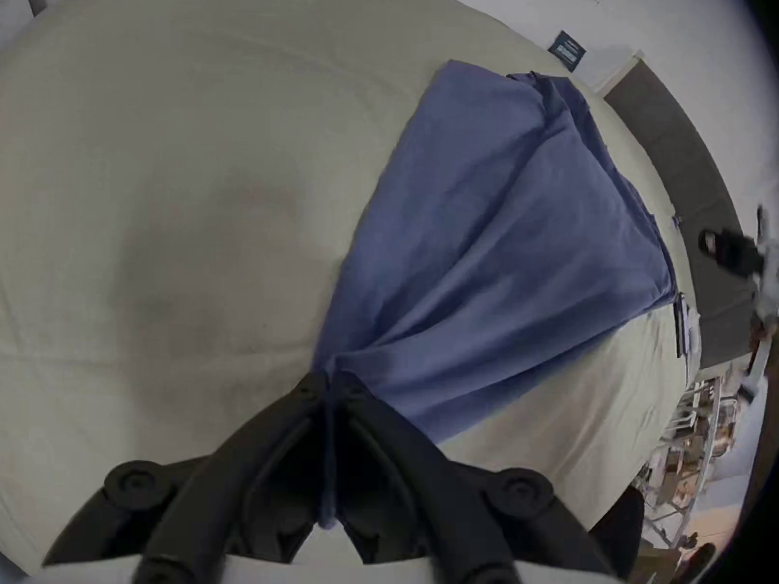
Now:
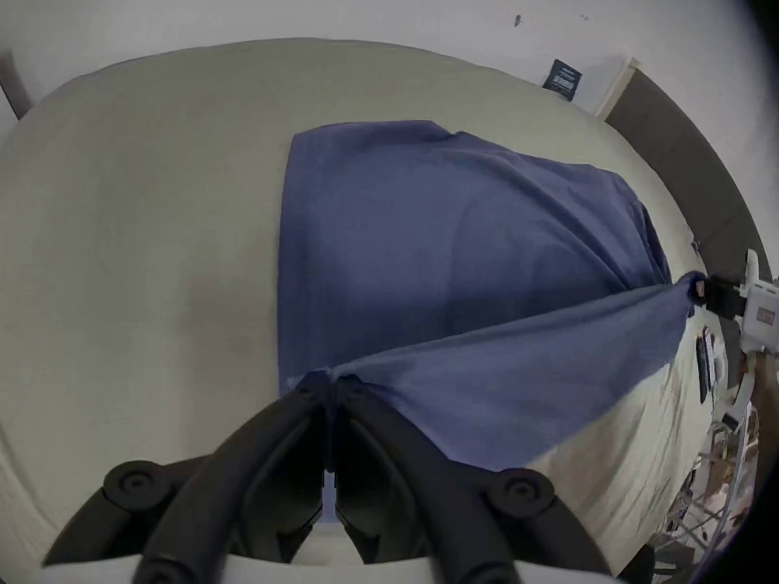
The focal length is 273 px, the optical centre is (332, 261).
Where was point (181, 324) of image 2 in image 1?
[209, 73]
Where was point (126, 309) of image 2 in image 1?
[155, 71]
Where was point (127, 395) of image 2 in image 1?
[134, 122]
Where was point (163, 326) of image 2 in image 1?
[191, 75]
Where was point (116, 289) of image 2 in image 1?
[148, 63]
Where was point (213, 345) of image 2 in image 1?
[237, 83]
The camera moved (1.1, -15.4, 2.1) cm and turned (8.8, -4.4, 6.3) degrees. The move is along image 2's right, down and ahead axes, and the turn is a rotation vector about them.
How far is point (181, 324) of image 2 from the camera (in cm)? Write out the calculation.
Same point in image 1: (209, 73)
Lens distortion: too large to triangulate
Depth ≈ 17.4 cm
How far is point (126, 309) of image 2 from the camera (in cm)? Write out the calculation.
Same point in image 1: (155, 71)
Lens distortion: too large to triangulate
Depth ≈ 17.3 cm
